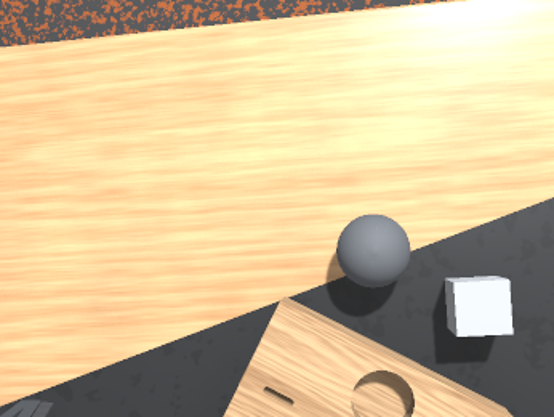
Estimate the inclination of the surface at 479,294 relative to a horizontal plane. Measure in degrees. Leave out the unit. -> 0
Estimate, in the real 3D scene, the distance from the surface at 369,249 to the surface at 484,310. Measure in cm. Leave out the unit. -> 7.0
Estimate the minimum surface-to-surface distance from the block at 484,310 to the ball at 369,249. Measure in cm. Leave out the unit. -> 2.5
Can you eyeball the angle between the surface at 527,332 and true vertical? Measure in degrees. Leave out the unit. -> 90
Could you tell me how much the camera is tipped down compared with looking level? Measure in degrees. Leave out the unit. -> 82
